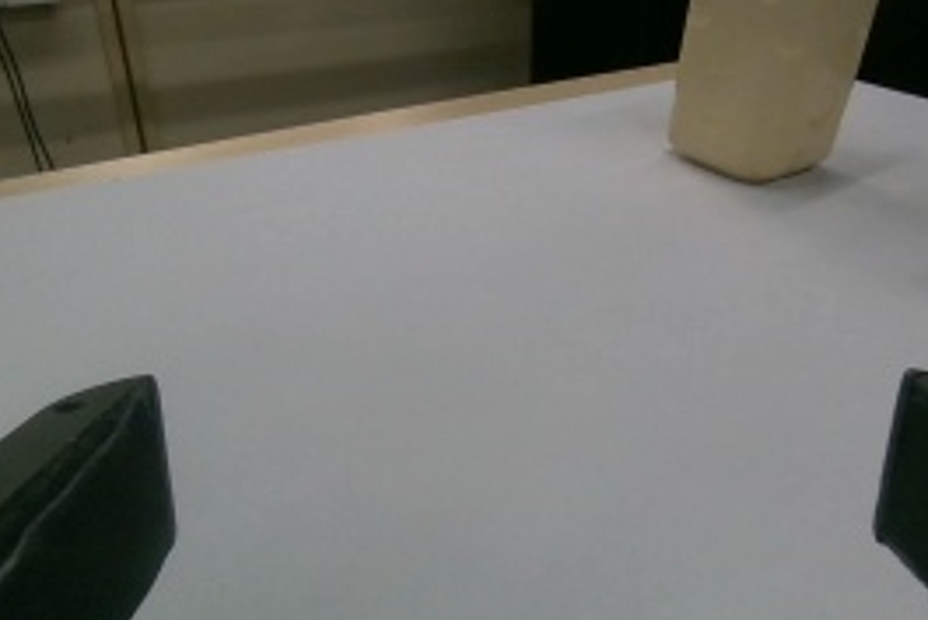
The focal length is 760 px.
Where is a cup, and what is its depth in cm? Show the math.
Position in the image: (779, 12)
Opposite edges: (680, 52), (851, 86)
Size in the image = √((851 - 680)² + (86 - 52)²) = 174 px
True size ≈ 9.8 cm
Depth = focal length × true size / size in the image = 760 × 9.8 / 174 = 42.8 cm
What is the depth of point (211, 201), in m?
0.41
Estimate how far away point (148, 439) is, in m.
0.09
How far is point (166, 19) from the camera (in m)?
1.41
